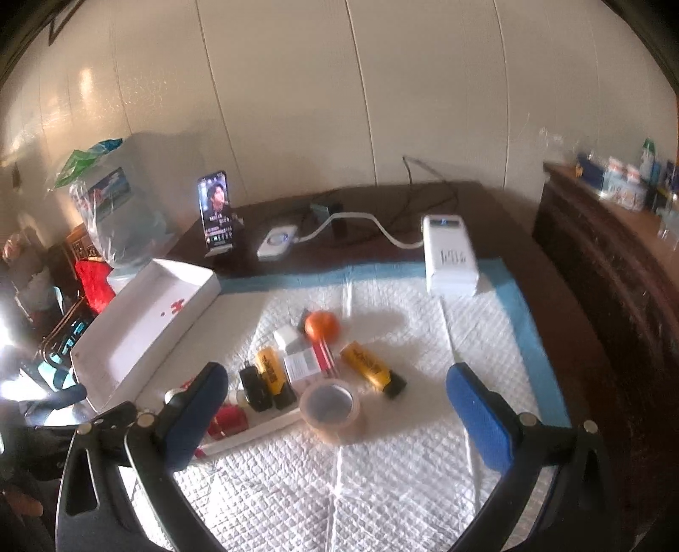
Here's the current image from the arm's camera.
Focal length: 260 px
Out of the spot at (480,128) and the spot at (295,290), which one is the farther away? The spot at (480,128).
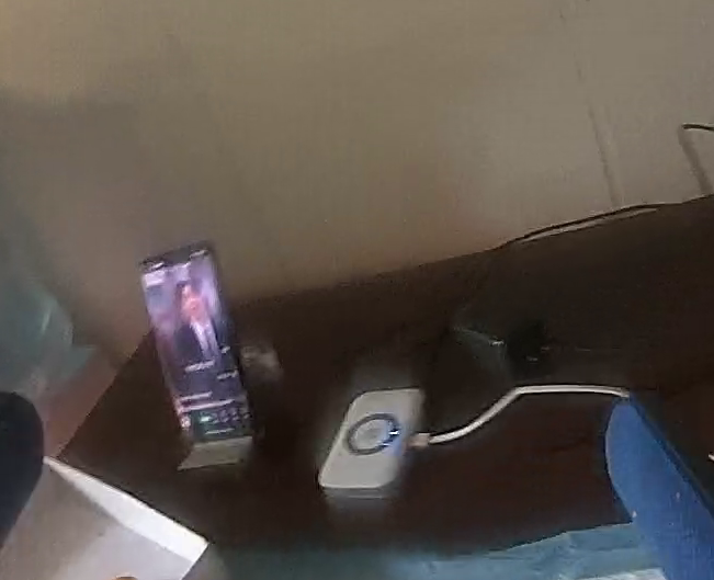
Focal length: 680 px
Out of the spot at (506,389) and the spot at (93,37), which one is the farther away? The spot at (93,37).
